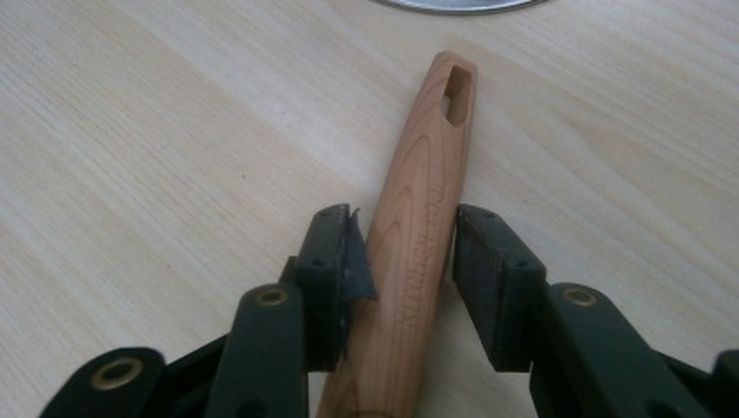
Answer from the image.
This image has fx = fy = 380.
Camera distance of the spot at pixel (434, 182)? 92 millimetres
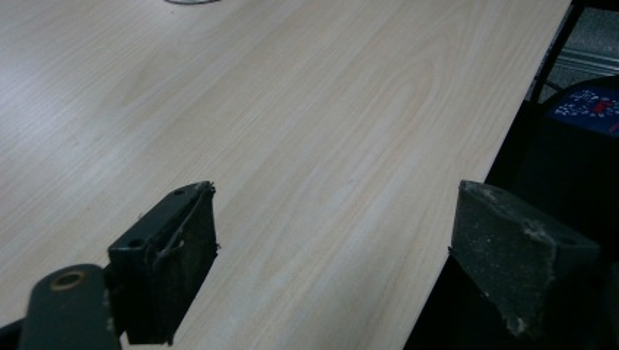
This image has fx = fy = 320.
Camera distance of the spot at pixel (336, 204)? 160 millimetres
